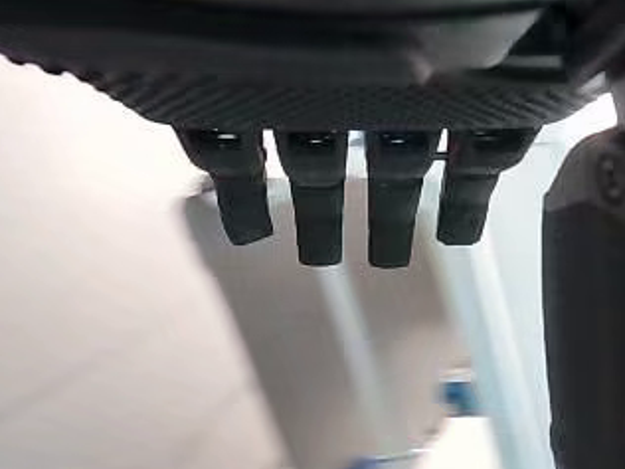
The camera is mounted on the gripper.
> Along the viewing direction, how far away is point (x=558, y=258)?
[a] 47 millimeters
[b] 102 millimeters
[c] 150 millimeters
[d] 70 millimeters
d
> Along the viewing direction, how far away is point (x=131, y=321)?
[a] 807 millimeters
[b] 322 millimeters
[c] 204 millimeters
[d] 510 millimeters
a
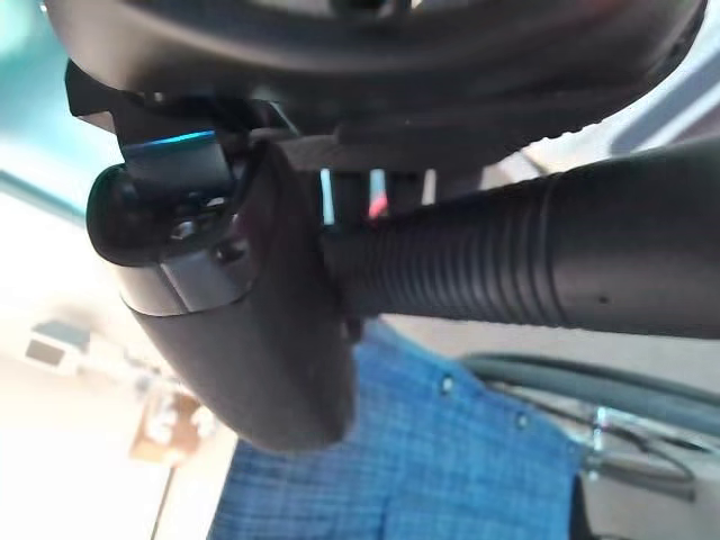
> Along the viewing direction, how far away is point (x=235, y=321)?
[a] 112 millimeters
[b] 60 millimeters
b
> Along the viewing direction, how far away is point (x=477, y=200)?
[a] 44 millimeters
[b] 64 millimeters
b
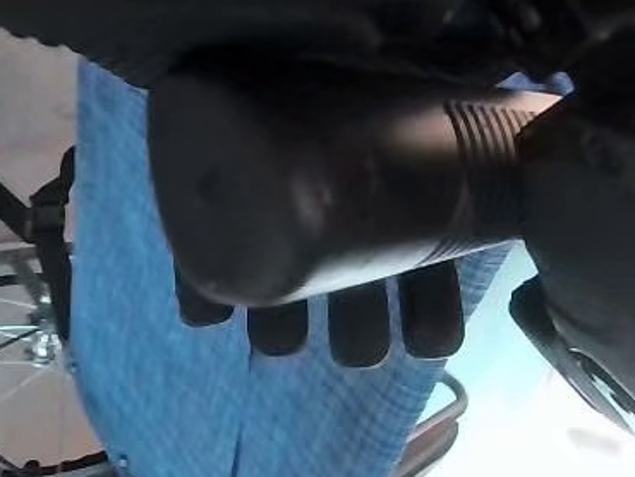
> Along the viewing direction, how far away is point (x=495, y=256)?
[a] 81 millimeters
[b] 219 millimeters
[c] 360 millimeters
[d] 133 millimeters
d
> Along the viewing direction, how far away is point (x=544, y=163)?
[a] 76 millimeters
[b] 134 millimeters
a
